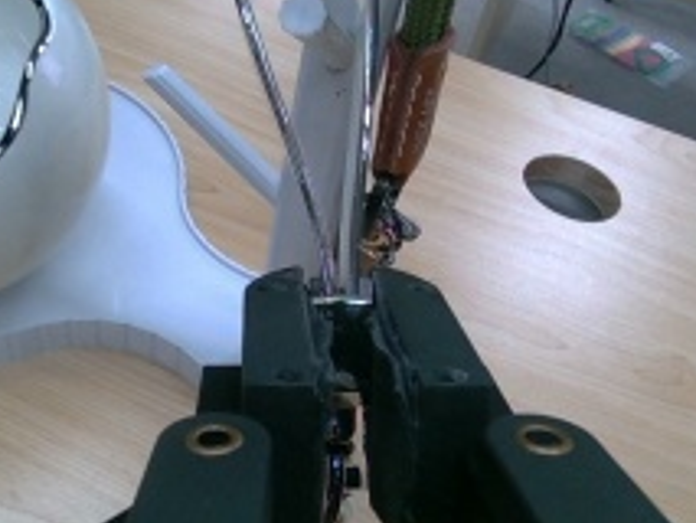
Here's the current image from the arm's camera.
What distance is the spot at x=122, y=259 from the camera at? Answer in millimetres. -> The depth is 263 mm.
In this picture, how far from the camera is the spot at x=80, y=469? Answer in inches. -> Around 8.6 in.
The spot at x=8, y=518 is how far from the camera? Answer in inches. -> That's 8.0 in.
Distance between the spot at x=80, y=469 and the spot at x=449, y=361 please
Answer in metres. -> Approximately 0.175 m.
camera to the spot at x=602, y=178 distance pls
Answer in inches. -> I'd say 15.1 in.
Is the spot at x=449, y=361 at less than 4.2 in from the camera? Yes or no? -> yes
